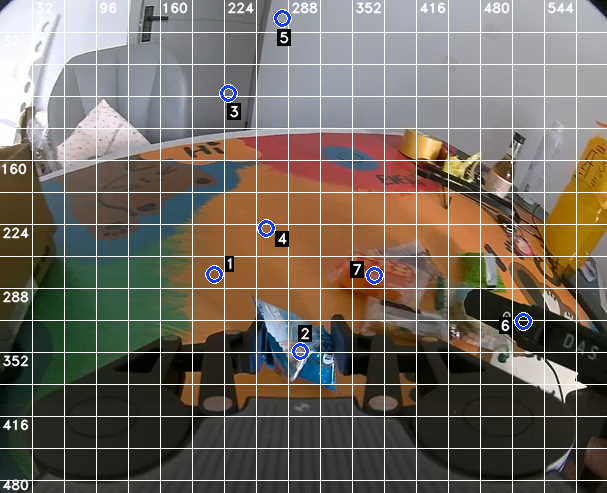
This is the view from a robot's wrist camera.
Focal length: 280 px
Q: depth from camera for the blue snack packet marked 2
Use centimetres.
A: The blue snack packet marked 2 is at a depth of 12.6 cm.
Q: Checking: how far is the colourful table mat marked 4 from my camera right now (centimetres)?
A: Measured from the camera, the colourful table mat marked 4 is 24.9 cm away.
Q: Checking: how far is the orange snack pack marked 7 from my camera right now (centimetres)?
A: The estimated depth of the orange snack pack marked 7 from the camera is 19.1 cm.
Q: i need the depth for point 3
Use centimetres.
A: The distance from the camera to point 3 comes out to 161.8 cm.
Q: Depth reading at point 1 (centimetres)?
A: The camera sees point 1 at a depth of 19.8 cm.
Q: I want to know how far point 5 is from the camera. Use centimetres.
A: The z-distance from the camera to point 5 is 123.7 cm.
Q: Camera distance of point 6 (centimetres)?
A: Measured from the camera, point 6 is 11.1 cm away.
